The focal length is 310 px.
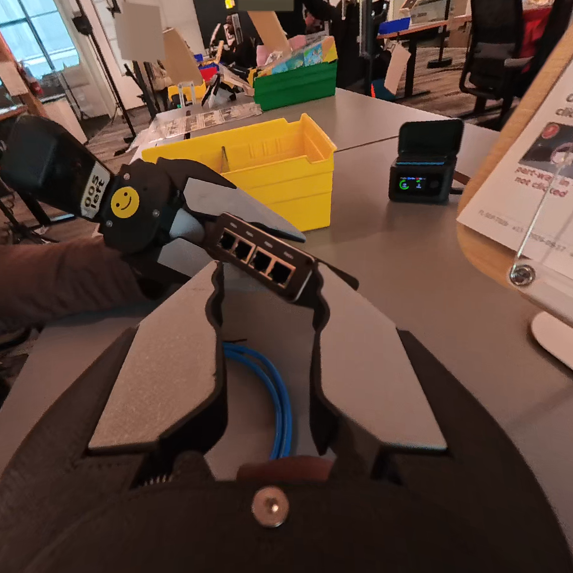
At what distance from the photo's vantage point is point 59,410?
0.214ft

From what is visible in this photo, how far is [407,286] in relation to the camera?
0.315 m

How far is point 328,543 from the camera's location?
4.5 centimetres

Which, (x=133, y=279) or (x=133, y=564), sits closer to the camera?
(x=133, y=564)

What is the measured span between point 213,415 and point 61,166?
186 mm

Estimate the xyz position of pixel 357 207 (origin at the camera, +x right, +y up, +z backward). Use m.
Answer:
(0.101, 0.115, -0.459)

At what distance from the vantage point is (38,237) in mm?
1890

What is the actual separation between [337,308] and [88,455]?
0.250 feet

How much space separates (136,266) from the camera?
0.784 feet

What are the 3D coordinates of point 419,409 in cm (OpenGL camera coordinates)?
(3.0, -2.8, -7.1)

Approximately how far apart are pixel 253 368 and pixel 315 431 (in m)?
0.182

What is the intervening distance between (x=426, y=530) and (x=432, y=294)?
28.1cm

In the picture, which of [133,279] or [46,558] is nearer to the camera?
[46,558]

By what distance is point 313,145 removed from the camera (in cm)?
46.5

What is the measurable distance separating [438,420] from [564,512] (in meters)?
0.172

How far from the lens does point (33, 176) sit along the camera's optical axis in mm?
162

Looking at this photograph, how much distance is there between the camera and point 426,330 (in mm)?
271

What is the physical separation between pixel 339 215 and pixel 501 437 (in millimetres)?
406

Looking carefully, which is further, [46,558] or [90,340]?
[90,340]

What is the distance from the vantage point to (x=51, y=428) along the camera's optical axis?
0.202 feet

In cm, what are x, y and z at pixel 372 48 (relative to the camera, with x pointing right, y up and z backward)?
(40.8, 114.7, -154.6)
